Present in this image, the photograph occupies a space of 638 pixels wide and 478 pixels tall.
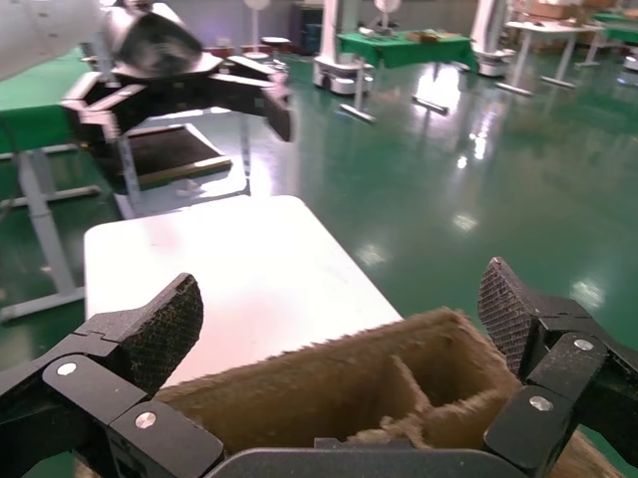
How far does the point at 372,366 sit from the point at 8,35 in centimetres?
55.4

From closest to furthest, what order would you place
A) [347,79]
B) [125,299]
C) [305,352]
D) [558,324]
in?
1. [558,324]
2. [305,352]
3. [125,299]
4. [347,79]

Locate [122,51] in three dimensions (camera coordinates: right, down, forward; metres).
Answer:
(-0.154, -0.147, 0.336)

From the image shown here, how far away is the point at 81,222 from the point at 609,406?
2342 mm

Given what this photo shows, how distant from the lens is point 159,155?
1.901 metres

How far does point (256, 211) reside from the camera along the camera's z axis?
1173 millimetres

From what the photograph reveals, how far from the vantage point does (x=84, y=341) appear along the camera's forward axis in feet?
0.328

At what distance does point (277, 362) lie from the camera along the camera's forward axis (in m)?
0.430

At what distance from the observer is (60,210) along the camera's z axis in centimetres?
217.3

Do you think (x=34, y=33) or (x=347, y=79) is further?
(x=347, y=79)

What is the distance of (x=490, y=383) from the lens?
1.474 feet

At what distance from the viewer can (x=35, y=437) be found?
0.083 metres

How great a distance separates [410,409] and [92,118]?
37.5 centimetres

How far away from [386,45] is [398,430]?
3.332 metres

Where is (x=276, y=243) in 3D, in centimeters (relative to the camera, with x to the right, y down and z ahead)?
(-10.3, 1.1, 104.5)

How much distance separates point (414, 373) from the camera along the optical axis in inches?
20.01

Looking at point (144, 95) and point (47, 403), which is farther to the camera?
point (144, 95)

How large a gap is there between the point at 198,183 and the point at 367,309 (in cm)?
121.4

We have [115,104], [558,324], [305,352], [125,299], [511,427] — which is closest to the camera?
[511,427]

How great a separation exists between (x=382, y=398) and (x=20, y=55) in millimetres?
580

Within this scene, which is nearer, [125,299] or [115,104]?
[115,104]

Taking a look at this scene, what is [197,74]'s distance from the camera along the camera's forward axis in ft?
1.042

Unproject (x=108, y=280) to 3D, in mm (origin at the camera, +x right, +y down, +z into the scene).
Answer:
(-459, 90, 930)
